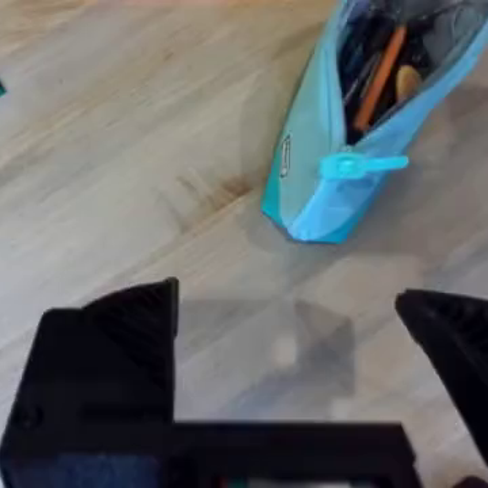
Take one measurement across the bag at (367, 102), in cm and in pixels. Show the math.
True size ≈ 9.1 cm
Edge pixels: (307, 67), (416, 131)
Size in the image = √((416 - 307)² + (131 - 67)²) = 126 px
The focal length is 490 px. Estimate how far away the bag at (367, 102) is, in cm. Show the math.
Distance = focal length × true size / size in the image = 490 × 9.1 / 126 = 35.4 cm
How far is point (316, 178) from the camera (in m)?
0.350
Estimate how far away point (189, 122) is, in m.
0.442
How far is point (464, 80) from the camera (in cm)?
44.7
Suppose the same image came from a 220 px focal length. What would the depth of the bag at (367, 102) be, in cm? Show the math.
Distance = focal length × true size / size in the image = 220 × 9.1 / 126 = 15.9 cm
